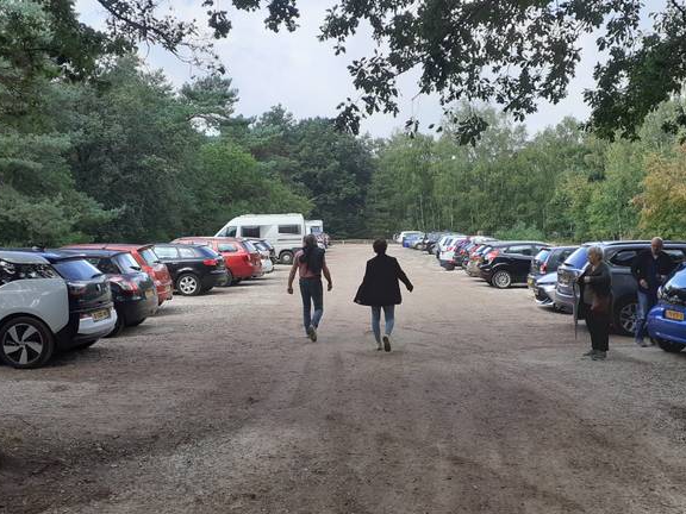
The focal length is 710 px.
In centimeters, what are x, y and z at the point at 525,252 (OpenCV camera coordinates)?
(602, -14, 2308)

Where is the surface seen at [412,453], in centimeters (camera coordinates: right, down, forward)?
(54, 153, 547)

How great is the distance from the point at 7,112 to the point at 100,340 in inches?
153

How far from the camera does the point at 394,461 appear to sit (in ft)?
17.4

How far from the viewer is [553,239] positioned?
218 feet

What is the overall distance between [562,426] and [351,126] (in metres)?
5.47

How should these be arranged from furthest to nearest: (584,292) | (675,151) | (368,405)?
(675,151) > (584,292) > (368,405)

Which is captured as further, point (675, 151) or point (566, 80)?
point (675, 151)

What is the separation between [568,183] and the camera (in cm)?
5406

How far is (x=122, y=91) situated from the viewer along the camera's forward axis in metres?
35.4

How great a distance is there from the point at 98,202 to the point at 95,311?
26162 millimetres

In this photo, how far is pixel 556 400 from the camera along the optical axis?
7.31 meters

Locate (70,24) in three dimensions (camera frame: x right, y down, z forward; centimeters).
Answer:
(-379, -325, 999)

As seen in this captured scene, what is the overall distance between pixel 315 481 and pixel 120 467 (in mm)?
1509

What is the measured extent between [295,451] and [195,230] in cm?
4573

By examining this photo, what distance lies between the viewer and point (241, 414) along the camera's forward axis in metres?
6.83

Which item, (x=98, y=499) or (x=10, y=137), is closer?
(x=98, y=499)

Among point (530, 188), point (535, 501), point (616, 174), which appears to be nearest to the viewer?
point (535, 501)

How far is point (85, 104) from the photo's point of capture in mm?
34607

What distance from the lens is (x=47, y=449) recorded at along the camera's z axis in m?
5.62

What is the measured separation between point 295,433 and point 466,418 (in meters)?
1.62

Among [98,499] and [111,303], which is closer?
[98,499]

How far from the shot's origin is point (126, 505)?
455cm
